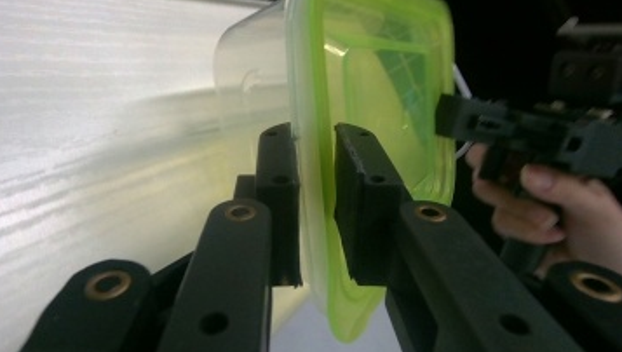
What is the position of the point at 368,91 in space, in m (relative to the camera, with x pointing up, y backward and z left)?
(0.044, -0.199, -0.030)

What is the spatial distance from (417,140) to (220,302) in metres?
0.194

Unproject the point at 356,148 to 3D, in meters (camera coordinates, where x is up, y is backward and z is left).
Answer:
(0.007, -0.098, -0.012)

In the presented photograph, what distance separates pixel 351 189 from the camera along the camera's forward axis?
0.294 feet

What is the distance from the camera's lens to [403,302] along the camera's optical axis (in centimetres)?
7.7

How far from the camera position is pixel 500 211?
0.947 feet

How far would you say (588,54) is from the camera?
252 mm

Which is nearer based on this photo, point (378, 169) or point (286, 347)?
point (378, 169)

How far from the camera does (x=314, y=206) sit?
0.112m

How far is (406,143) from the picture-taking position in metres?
0.223

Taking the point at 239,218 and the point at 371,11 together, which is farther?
the point at 371,11

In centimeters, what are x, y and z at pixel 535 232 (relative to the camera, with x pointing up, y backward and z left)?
(-3.9, -27.0, -15.5)

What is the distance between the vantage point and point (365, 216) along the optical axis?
0.084 metres

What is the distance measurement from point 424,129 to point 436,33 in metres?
0.054

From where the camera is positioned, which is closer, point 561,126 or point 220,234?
point 220,234

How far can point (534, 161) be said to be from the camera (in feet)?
0.813

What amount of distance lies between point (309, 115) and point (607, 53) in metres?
0.236

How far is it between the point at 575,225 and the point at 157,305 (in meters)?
0.286

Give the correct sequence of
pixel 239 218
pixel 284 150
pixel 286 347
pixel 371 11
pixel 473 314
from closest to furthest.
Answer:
pixel 473 314, pixel 239 218, pixel 284 150, pixel 371 11, pixel 286 347

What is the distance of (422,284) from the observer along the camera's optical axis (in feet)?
0.214

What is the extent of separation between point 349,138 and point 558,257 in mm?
253

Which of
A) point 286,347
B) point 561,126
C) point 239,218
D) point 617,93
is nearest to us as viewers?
point 239,218

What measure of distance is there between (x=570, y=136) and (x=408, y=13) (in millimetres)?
109
